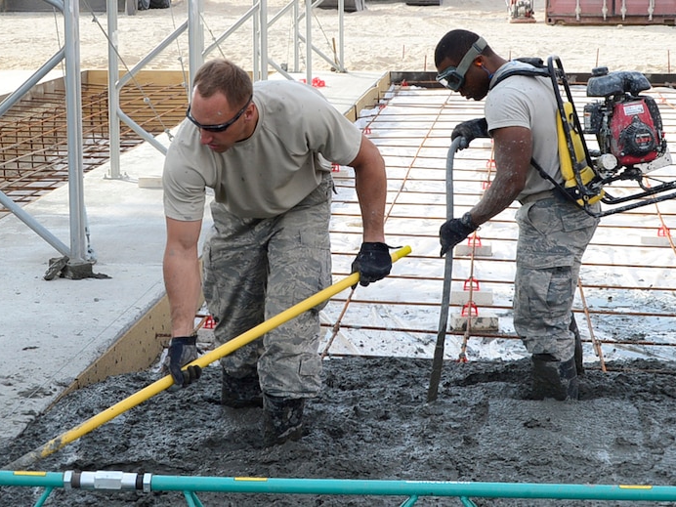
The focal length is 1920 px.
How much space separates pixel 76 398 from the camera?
7227mm

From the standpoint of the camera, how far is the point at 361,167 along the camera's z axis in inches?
250

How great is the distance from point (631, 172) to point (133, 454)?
204 cm

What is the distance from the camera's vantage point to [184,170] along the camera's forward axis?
19.5 feet

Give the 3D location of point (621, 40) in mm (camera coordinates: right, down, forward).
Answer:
(4957, -3720, 33529)

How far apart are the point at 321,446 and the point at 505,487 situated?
8.13 feet

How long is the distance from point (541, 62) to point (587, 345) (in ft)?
8.29

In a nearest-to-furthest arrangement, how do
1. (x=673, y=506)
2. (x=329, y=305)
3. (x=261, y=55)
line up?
(x=673, y=506) < (x=329, y=305) < (x=261, y=55)

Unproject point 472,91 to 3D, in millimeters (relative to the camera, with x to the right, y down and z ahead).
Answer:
(494, -596, 7058)

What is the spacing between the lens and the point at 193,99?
5.60 meters

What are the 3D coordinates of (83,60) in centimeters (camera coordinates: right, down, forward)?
(-439, -333, 3310)

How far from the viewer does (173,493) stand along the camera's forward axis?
5.88 m

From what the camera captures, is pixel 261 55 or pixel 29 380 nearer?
pixel 29 380

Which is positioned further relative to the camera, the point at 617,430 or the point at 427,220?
the point at 427,220

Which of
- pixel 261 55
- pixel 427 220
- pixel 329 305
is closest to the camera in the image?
pixel 329 305

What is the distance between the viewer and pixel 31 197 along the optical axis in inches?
735

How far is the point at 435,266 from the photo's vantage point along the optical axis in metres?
11.7

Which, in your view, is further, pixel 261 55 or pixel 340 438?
pixel 261 55

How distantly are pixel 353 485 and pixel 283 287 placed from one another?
2.35 metres

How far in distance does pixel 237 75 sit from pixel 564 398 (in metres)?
2.21

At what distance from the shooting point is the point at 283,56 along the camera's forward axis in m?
33.8

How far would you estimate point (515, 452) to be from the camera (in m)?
6.47

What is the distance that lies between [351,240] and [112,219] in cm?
160
